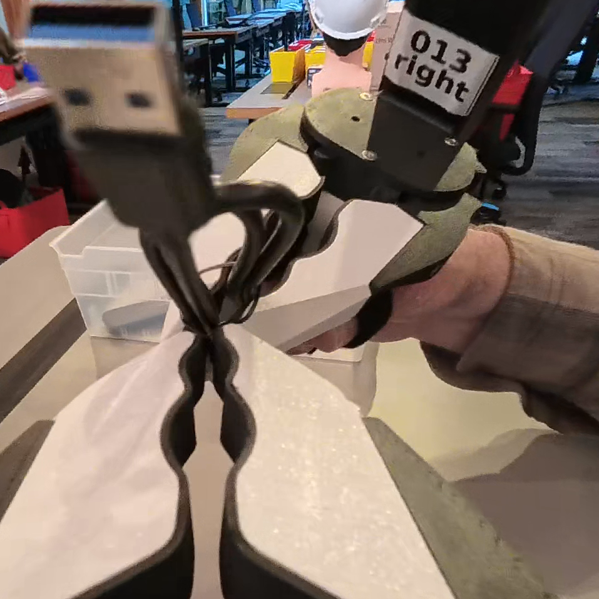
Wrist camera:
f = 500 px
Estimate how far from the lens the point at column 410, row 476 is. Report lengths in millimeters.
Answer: 83
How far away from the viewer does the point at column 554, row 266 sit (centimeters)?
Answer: 30.9
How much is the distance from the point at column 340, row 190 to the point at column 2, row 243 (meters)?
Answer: 2.747
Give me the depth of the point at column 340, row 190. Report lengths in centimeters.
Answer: 21.7
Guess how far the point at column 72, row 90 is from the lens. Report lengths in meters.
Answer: 0.053
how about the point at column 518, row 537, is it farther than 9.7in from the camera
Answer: yes
